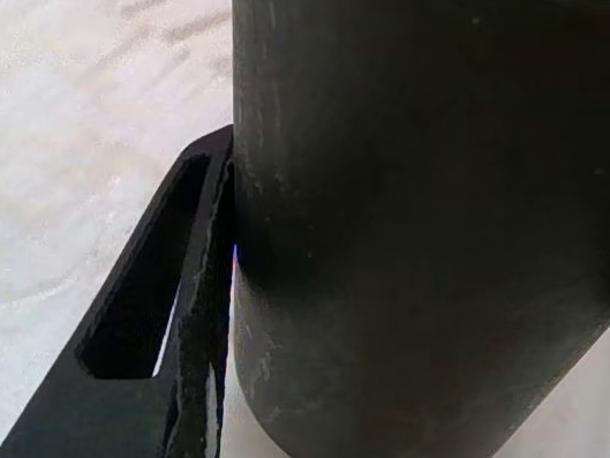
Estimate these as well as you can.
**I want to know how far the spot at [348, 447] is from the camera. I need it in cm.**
Approx. 14.2 cm.

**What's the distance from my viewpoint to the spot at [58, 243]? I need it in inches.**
Approx. 8.2 in.

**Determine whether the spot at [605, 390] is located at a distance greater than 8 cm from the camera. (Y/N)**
Y.

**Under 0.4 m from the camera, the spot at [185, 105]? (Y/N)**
Y.

